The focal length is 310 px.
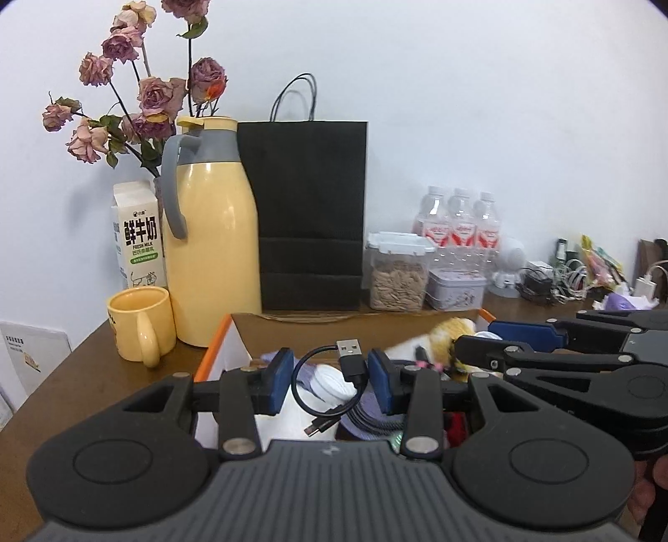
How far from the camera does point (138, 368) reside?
0.34 metres

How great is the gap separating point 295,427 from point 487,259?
567 millimetres

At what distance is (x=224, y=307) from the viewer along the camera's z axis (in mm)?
400

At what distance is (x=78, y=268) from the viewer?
1.970 feet

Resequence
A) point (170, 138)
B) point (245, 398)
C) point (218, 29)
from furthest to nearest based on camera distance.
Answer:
point (218, 29) → point (170, 138) → point (245, 398)

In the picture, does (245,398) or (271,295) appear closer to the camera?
(245,398)

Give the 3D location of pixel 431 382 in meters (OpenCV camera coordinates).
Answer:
(0.031, 0.033, 0.091)

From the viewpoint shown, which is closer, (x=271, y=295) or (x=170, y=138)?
(x=170, y=138)

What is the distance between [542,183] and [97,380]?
961 millimetres

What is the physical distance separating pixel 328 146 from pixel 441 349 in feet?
1.18

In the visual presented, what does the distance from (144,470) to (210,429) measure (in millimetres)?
192

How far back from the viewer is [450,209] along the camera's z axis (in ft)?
2.03

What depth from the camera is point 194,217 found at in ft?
1.15

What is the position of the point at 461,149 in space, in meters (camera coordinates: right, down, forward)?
(0.279, -0.281, 0.593)

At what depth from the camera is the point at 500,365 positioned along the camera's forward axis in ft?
0.48

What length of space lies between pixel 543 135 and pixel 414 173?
383mm

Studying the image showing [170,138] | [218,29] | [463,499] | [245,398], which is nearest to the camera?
[463,499]

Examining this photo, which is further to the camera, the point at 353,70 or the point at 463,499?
the point at 353,70

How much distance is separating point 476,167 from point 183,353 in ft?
2.19

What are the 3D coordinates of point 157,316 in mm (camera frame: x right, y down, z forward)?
(-225, 48, 354)

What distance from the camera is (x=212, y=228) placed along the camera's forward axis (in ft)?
1.20

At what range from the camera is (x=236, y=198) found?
0.38 m

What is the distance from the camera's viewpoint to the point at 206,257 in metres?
0.37
